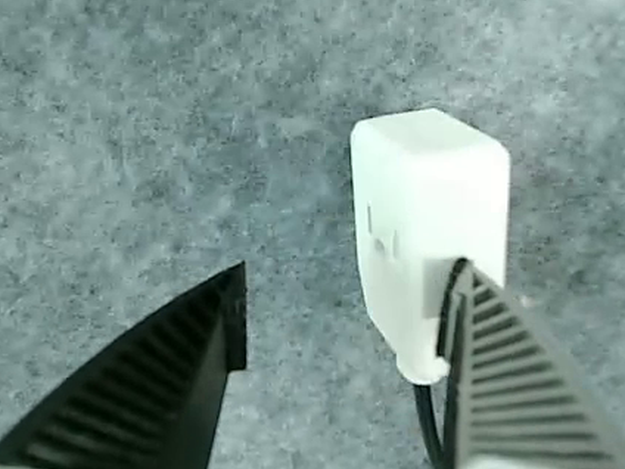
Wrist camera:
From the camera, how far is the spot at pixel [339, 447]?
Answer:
181 mm.
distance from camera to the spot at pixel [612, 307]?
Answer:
160 mm.
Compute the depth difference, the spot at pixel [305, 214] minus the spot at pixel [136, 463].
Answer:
63 mm.
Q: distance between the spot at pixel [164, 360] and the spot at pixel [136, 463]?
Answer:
20 mm.
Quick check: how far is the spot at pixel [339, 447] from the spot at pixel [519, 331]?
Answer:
90 mm.
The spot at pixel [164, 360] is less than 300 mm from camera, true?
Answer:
Yes.
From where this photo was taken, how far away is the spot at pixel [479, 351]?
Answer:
101 mm.
